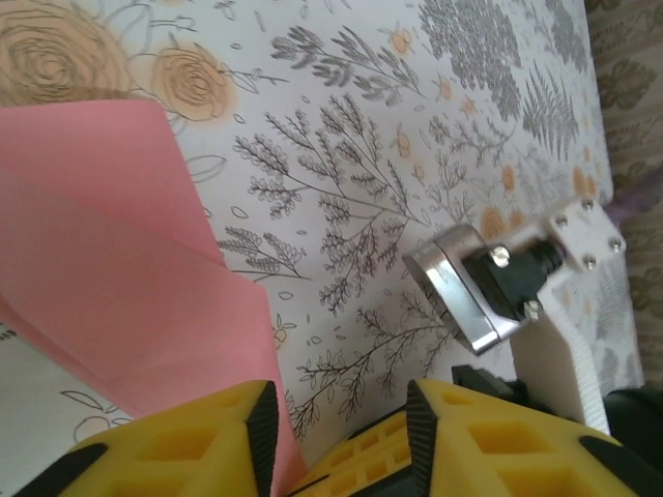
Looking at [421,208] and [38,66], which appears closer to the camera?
[38,66]

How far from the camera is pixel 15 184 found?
0.344ft

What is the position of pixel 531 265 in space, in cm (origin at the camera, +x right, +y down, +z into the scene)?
(5.8, 0.5, 11.8)

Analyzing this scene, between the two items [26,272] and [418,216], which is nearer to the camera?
[26,272]

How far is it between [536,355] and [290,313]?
9.2 centimetres

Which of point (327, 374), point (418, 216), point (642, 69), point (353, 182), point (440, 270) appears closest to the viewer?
point (440, 270)

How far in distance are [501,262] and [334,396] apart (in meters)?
0.093

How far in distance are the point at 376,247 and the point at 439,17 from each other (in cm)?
17.8

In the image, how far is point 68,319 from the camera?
0.362 ft

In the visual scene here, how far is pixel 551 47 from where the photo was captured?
42.4cm

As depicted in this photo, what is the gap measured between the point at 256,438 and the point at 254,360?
0.241 ft

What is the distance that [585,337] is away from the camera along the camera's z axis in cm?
38.6

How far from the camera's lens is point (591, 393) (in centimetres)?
11.8

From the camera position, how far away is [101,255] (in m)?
0.116

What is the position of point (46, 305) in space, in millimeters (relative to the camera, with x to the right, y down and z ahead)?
(-78, 15, 107)

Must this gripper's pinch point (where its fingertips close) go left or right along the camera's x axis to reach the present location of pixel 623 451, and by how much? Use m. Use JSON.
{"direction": "right", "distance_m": 0.041}

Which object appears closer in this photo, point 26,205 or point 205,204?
point 26,205

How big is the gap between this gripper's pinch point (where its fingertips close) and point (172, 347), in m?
0.063

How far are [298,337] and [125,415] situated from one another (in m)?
0.066

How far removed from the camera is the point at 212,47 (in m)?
0.151

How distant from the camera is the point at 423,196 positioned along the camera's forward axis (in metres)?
0.231

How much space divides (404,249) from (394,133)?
0.064 m

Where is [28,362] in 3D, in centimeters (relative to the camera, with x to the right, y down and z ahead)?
(-8.0, 3.0, 10.4)

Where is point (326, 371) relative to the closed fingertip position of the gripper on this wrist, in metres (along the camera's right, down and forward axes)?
(-0.005, 0.017, 0.076)

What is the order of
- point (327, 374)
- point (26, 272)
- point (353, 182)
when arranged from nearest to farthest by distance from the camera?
point (26, 272) → point (327, 374) → point (353, 182)

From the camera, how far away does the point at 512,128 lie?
12.90 inches

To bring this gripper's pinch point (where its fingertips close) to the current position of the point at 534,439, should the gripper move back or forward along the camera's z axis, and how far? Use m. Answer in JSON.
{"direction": "back", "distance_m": 0.028}
